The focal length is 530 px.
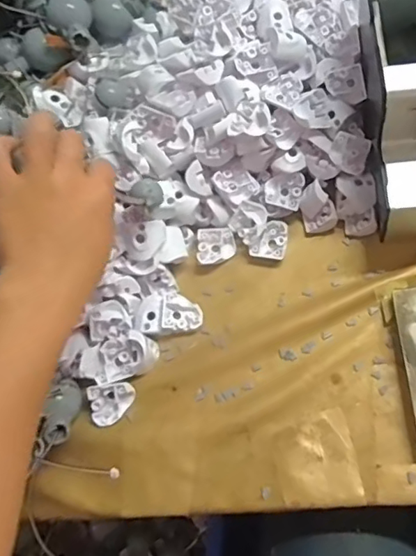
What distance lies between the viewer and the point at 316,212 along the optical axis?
446 mm

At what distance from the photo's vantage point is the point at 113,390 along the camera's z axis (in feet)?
1.463

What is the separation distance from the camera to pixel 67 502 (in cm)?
44.7

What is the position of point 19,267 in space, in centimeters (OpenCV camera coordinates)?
(-10.1, -0.9, 32.2)

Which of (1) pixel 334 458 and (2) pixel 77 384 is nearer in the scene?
(1) pixel 334 458

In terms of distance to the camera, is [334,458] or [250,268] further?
[250,268]

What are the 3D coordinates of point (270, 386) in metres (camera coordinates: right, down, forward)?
(0.053, 0.082, 0.429)

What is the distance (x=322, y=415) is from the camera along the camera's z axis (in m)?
0.415

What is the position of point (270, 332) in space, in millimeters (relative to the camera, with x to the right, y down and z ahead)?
(54, 42, 439)

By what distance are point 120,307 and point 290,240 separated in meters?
0.151

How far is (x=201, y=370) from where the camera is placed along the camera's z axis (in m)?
0.447

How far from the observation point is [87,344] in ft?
1.521

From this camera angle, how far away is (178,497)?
42.7 centimetres

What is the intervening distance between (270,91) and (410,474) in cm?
31.8

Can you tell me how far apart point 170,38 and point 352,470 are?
1.243 feet

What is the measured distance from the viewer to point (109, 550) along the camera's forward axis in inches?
22.31

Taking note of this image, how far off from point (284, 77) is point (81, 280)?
9.11 inches

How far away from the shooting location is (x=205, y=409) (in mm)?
439

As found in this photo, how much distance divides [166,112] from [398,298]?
9.29 inches

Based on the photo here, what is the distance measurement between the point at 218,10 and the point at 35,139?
21.0 cm
